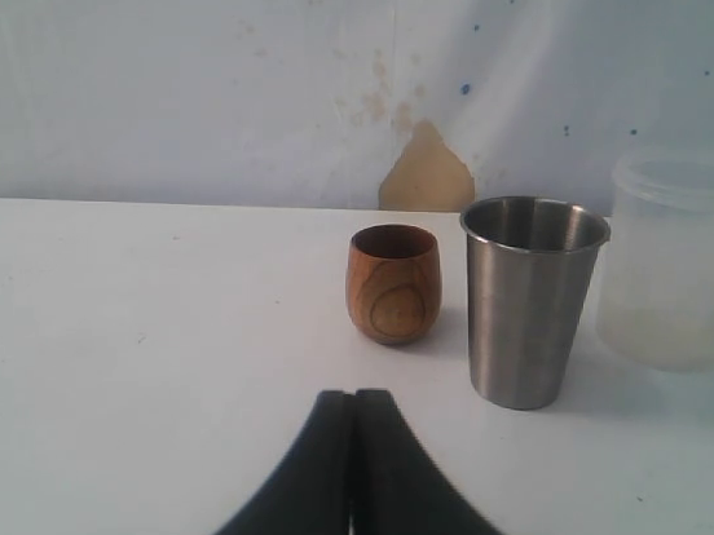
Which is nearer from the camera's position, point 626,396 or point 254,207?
point 626,396

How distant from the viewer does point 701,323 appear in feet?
1.482

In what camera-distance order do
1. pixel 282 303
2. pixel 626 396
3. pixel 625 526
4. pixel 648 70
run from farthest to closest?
1. pixel 648 70
2. pixel 282 303
3. pixel 626 396
4. pixel 625 526

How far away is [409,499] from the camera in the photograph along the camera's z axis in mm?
79

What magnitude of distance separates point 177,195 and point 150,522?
532 mm

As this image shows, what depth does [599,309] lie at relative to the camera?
512 mm

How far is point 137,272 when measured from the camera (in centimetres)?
61.6

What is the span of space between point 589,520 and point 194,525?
0.210 metres

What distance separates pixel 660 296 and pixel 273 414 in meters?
0.278

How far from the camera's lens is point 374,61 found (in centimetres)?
71.0

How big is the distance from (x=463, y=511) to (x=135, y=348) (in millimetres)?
459

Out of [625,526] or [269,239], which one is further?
[269,239]

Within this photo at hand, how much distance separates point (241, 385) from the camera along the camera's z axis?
452 millimetres

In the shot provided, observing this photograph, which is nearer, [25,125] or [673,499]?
[673,499]

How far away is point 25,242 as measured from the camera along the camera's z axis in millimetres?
686

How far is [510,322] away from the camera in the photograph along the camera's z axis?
0.394 metres

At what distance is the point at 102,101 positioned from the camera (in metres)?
0.761

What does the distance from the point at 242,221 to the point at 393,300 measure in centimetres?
32.7

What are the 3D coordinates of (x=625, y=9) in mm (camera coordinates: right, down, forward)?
(276, -266, 663)

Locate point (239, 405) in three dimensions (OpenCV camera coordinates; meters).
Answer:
(-0.079, 0.093, 0.433)

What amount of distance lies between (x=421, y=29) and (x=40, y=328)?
0.482m

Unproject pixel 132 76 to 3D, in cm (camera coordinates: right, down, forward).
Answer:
(-26.4, -22.4, 74.4)

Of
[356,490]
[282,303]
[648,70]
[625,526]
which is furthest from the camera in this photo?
[648,70]
